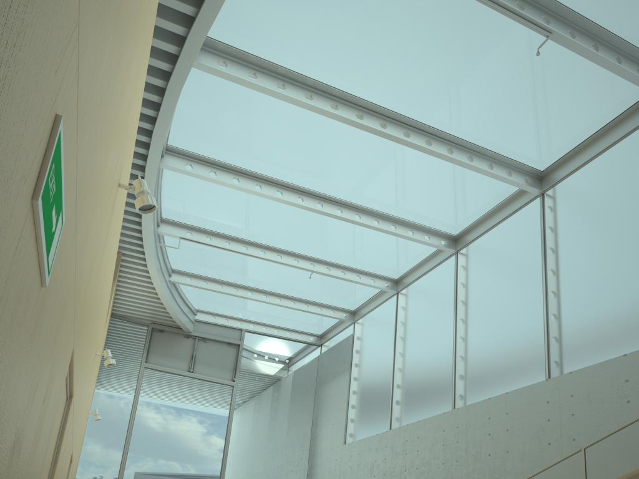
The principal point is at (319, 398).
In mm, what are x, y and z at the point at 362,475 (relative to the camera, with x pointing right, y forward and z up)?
(772, 9571, -1399)

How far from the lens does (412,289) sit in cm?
931

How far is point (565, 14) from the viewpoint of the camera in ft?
15.2

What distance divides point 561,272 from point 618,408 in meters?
1.90

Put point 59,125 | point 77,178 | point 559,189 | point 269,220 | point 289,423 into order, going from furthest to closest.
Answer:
point 289,423 → point 269,220 → point 559,189 → point 77,178 → point 59,125

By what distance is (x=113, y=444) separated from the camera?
10.4m

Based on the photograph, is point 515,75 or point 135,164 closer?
point 515,75

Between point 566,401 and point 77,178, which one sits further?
point 566,401

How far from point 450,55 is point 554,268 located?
263cm

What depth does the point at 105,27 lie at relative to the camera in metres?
1.09

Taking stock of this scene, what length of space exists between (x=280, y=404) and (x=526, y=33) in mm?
8467

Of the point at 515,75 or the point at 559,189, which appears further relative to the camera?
the point at 559,189

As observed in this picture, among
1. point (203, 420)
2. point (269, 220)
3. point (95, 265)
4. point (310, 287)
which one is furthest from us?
point (203, 420)

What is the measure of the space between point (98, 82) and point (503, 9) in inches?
179

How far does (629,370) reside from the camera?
5.10 metres

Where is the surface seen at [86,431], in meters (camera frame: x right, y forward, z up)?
(-4.50, 10.23, -0.64)

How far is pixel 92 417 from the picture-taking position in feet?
33.9

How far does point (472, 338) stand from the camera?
7.48 m

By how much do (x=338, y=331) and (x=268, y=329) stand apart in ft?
5.44

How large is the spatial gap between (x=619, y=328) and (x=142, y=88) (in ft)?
15.6

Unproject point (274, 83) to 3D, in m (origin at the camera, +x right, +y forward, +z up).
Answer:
(-0.46, 5.36, 3.18)

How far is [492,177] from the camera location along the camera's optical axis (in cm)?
649

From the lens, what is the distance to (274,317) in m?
11.8
